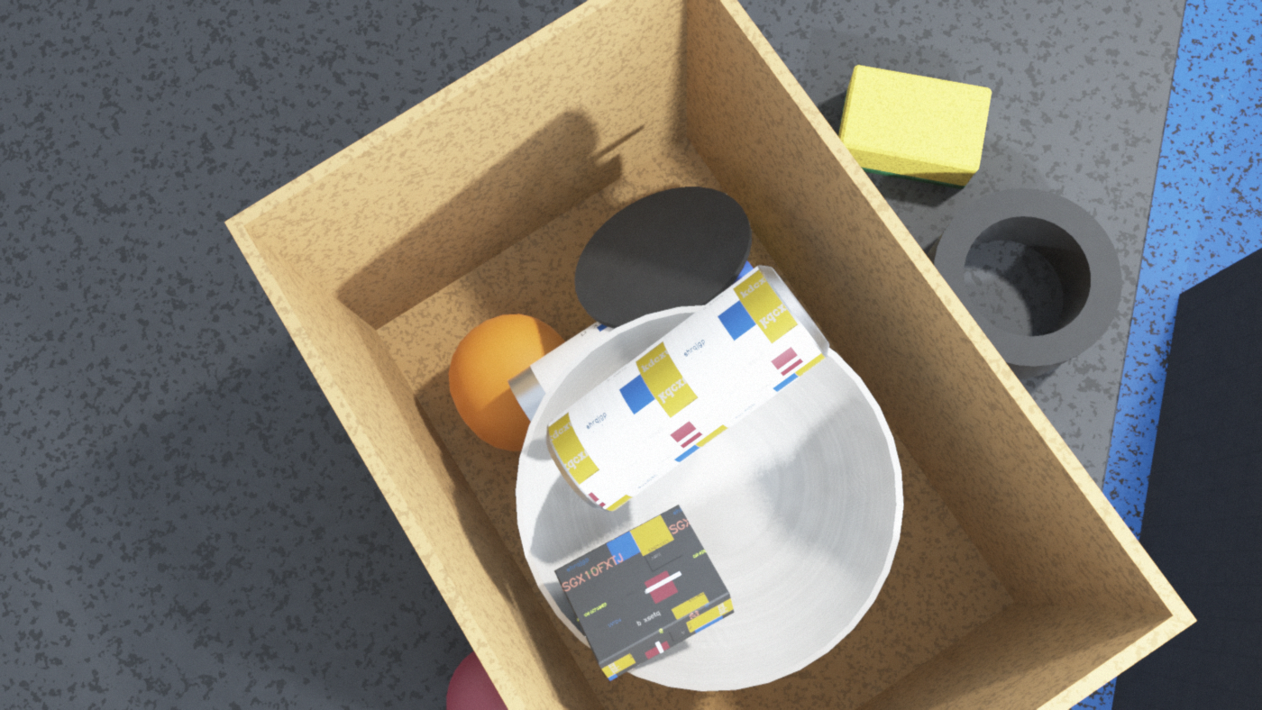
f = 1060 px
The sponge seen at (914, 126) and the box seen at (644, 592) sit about 14.2 inches from each other.
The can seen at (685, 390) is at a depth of 18.7 inches.
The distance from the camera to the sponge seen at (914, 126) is 26.8 inches.
